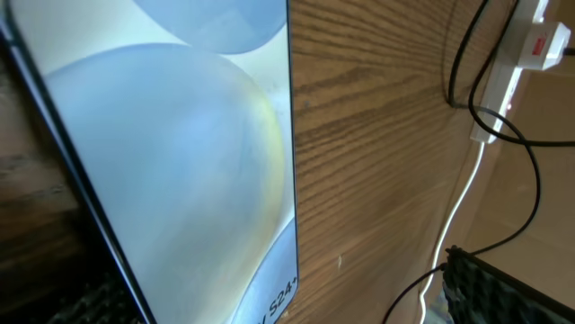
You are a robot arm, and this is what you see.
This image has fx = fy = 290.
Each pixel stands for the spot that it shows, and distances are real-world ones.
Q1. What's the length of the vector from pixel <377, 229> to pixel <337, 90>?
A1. 15.5 centimetres

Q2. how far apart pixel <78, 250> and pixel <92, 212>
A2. 1.4 centimetres

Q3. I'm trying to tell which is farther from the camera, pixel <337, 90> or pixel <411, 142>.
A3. pixel <411, 142>

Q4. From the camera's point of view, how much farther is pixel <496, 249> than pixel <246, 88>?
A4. 71.2 centimetres

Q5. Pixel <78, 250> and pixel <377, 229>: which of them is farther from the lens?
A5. pixel <377, 229>

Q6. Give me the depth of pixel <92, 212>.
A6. 7.5 centimetres

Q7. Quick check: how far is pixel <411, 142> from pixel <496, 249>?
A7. 78.2 centimetres

